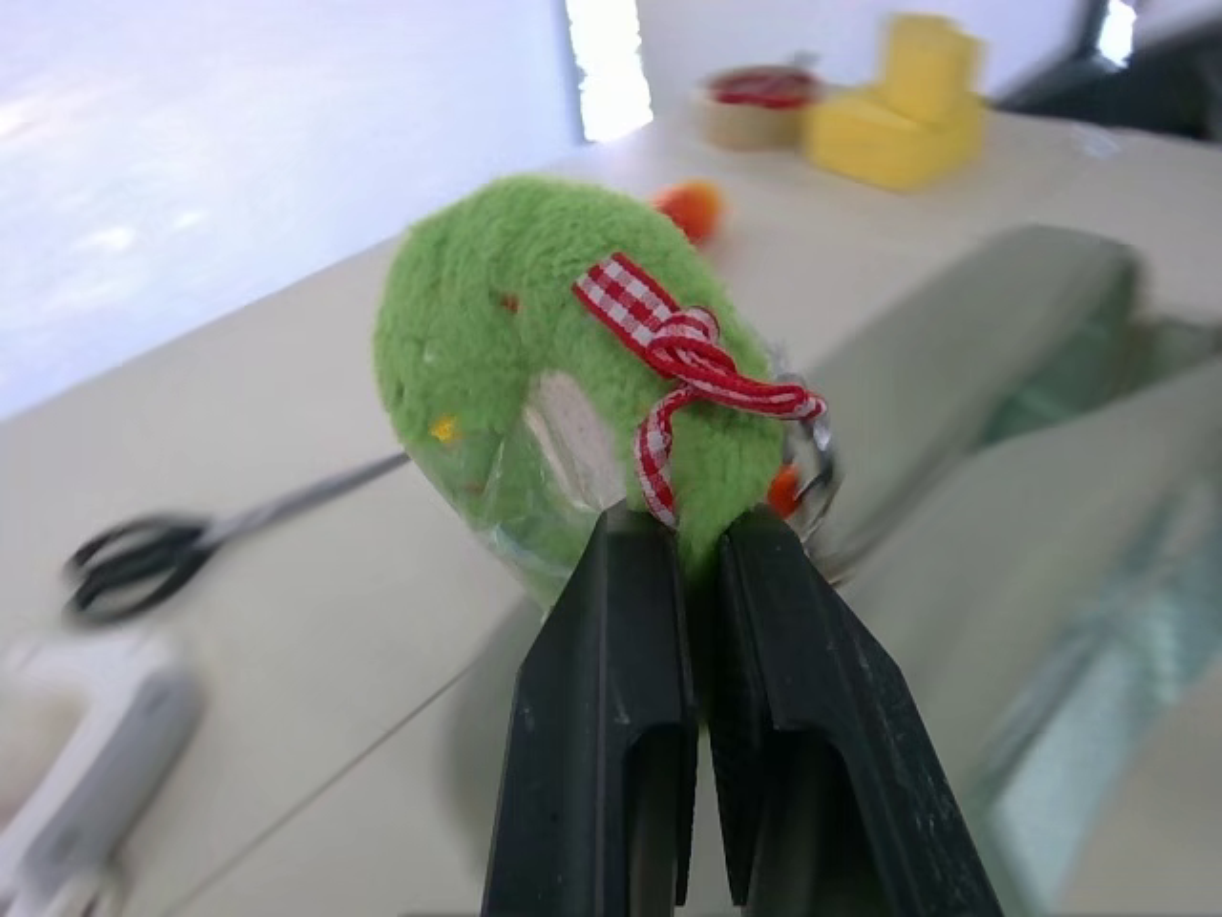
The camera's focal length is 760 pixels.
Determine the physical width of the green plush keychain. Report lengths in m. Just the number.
0.051
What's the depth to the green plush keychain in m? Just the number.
0.094
